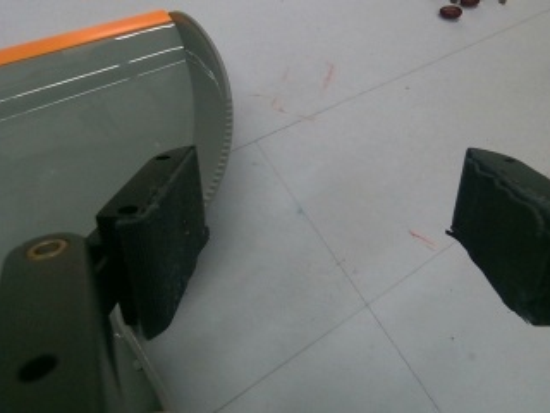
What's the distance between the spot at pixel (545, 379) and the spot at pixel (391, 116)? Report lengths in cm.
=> That's roughly 14.0 cm.
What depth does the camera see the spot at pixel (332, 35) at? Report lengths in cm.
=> Roughly 21.9 cm.
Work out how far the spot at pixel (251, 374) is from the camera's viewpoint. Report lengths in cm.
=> Close to 14.0 cm.
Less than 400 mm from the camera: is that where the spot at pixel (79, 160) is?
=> yes
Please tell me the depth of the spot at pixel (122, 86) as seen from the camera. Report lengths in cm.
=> 19.2 cm from the camera.
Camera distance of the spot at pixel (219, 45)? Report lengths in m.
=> It's 0.211 m away.
